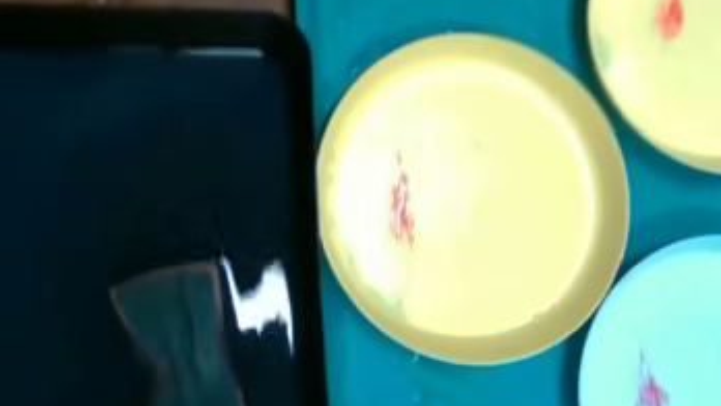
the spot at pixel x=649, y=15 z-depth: 42.9 cm
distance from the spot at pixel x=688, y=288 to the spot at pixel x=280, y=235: 25.0 cm
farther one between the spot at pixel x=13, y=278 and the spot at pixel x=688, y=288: the spot at pixel x=688, y=288
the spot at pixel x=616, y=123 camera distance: 42.5 cm
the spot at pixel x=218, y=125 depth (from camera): 36.9 cm
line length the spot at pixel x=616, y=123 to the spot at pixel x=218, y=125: 24.4 cm
